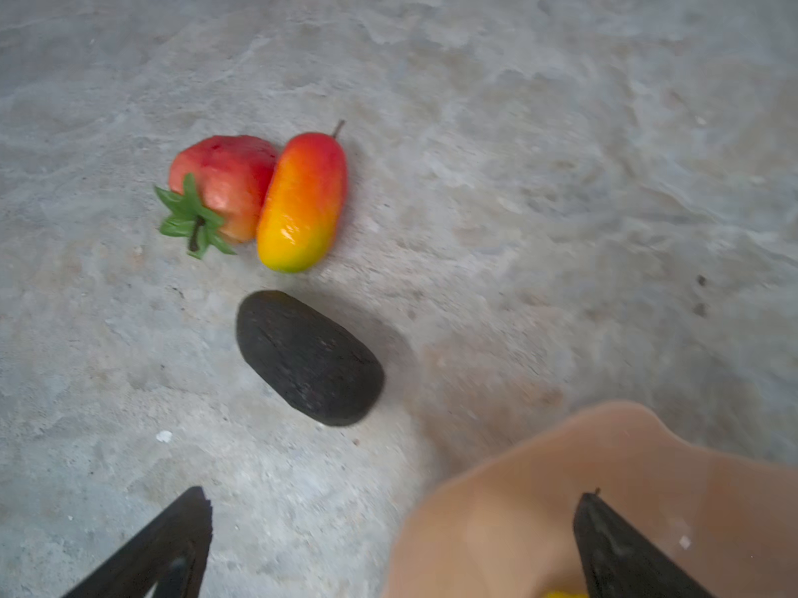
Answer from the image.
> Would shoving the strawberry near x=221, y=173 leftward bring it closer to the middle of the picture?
no
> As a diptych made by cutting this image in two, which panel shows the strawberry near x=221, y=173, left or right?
left
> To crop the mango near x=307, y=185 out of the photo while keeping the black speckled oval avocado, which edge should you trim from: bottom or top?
top
